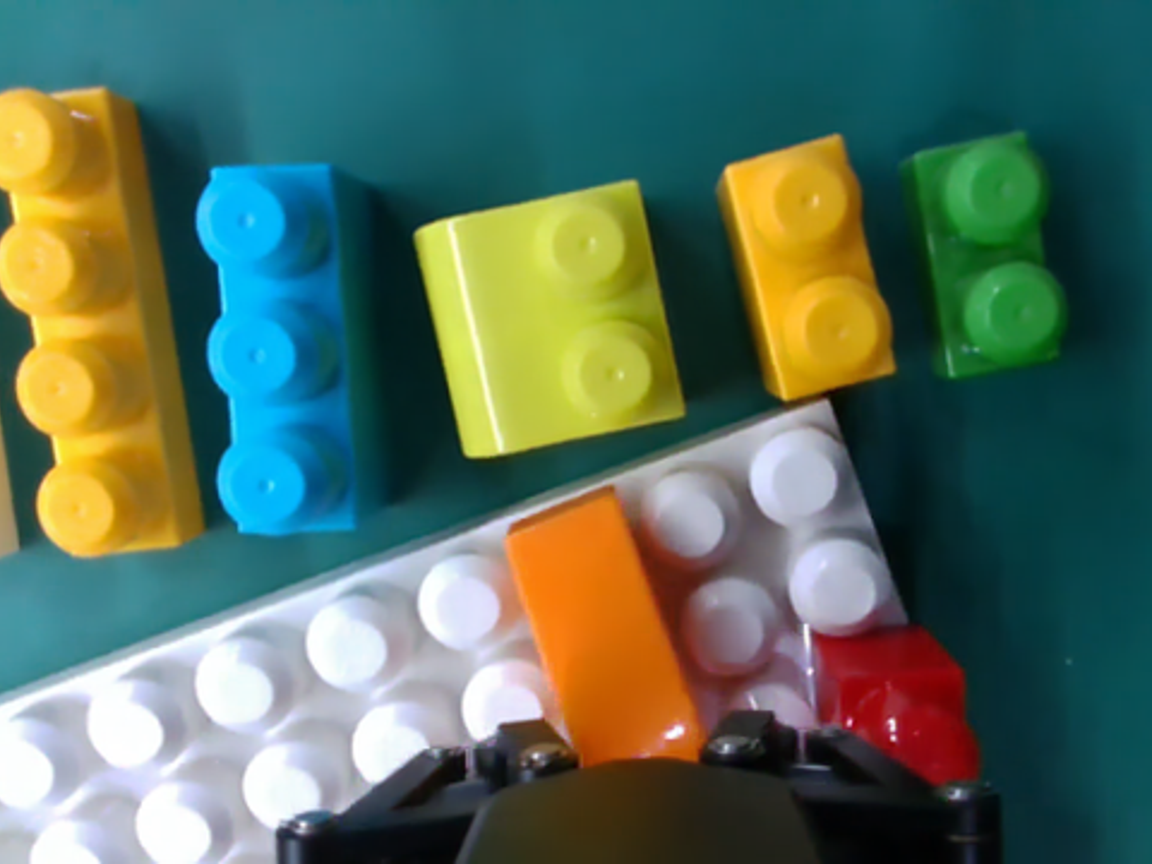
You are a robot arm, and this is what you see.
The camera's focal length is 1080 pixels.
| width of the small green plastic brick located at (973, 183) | 3cm. |
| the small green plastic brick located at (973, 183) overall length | 6cm. |
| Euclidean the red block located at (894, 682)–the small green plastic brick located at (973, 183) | 13cm. |
